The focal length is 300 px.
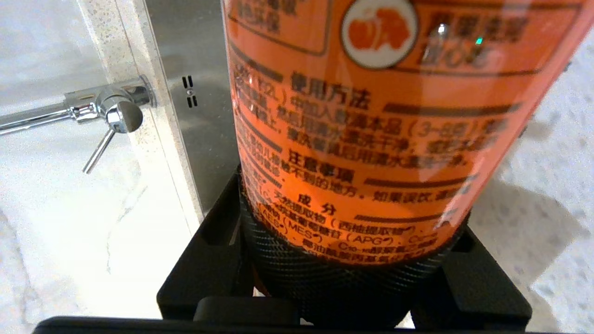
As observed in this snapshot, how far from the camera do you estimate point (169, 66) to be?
1.383ft

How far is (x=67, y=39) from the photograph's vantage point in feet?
1.342

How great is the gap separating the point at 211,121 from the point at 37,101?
236 mm

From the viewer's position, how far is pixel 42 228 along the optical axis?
1.640ft

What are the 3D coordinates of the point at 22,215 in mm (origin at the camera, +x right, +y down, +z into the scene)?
(-438, 73, 472)

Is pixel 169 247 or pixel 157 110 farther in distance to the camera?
pixel 169 247

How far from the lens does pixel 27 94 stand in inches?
15.90

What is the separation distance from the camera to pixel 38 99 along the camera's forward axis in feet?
1.356

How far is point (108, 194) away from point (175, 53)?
11.83 inches

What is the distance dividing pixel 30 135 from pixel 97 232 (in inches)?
8.43

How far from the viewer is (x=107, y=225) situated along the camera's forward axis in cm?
56.9

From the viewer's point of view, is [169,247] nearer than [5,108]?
No

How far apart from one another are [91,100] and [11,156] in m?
0.149

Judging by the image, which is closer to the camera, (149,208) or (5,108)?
(5,108)

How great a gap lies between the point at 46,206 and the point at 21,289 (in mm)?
170

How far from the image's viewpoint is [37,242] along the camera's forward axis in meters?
0.504

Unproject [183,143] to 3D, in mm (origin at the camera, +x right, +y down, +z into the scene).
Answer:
(-189, -45, 493)

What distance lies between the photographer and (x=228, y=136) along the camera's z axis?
0.533 m

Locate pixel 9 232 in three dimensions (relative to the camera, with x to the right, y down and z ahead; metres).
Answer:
(-0.458, 0.100, 0.472)

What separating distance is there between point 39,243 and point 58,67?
0.304m

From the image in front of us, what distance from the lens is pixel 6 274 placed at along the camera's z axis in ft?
1.629
